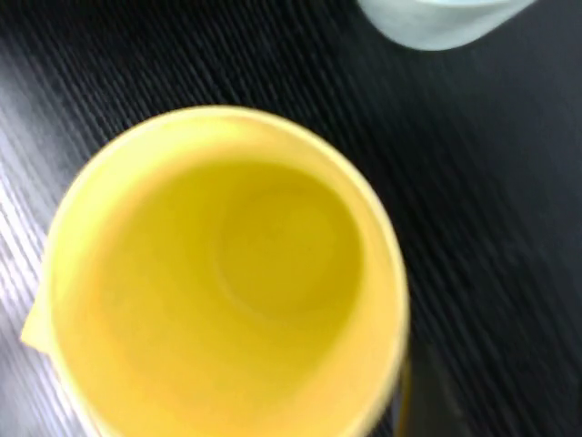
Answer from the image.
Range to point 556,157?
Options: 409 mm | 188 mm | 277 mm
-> 188 mm
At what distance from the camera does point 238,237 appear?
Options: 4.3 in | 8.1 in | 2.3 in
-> 8.1 in
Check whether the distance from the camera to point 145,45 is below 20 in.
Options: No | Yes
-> Yes
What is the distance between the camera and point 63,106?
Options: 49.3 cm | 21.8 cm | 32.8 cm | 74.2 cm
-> 21.8 cm
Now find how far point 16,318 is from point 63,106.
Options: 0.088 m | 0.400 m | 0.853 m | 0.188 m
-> 0.088 m
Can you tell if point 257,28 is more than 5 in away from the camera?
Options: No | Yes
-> Yes
